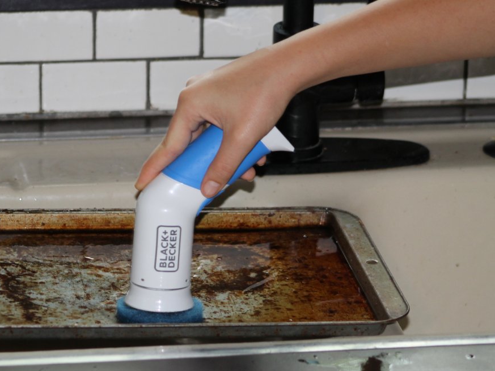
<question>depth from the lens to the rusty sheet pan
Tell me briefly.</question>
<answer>I'd say 4 feet.</answer>
